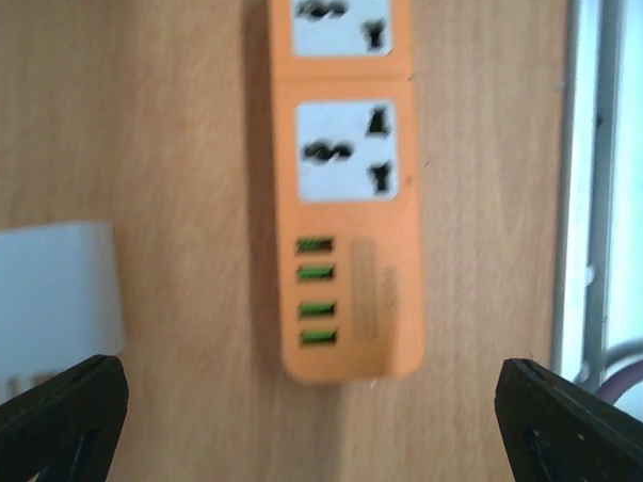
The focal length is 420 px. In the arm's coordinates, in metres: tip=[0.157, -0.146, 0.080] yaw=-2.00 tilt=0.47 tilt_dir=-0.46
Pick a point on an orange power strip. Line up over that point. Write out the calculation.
Orange power strip: pixel (348, 198)
Going straight down, the gripper lands at: (309, 336)
Offset right in the image: about 0.013 m
Offset up in the image: about 0.047 m
Image right, in the arm's axes = (cos(yaw), sin(yaw)) = (cos(-2.00), sin(-2.00)) = (-0.416, -0.909)
Image up, in the arm's axes = (-sin(yaw), cos(yaw)) = (0.909, -0.416)
Move = offset right * image right + offset up * image up = 0.013 * (-0.416, -0.909) + 0.047 * (0.909, -0.416) = (0.037, -0.031) m
Target = tip + move = (0.157, -0.146) + (0.037, -0.031) = (0.194, -0.177) m
Distance to move = sqrt(0.037^2 + (-0.031)^2) = 0.048 m
Lined up already (within 0.02 m)? 0.048 >= 0.02, so no
